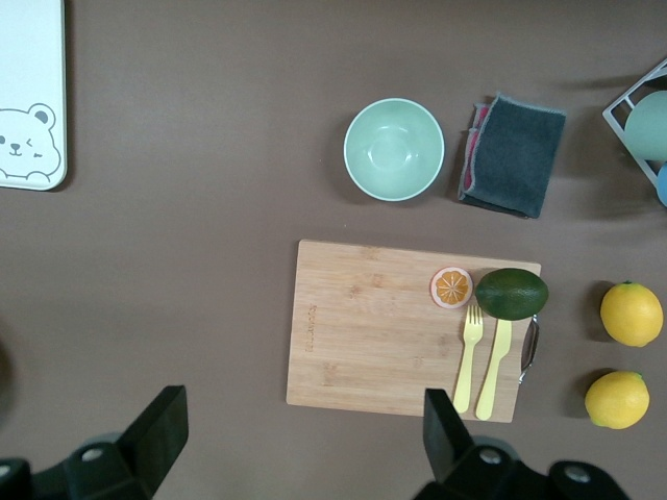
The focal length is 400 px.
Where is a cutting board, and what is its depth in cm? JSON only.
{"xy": [373, 343], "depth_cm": 56.0}
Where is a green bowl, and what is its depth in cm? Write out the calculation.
Location: (394, 141)
Opposite edges: (394, 98), (394, 200)
Size in the image = 200 - 98 = 102 px
Real size ≈ 12.0 cm
Depth = focal length × real size / size in the image = 400 × 12.0 / 102 = 47.1 cm
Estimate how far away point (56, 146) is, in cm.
52.6
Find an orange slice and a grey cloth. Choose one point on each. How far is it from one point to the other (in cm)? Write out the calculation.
Orange slice: pixel (452, 281), depth ≈ 54.0 cm
Grey cloth: pixel (511, 151), depth ≈ 51.3 cm
Offset across the image ≈ 18.1 cm
Depth offset = 54.0 - 51.3 = 2.7 cm
Distance = √(offset across the image² + depth offset²) = √(18.1² + 2.7²) = 18.3 cm
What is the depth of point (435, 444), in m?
0.13
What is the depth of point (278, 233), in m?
0.55
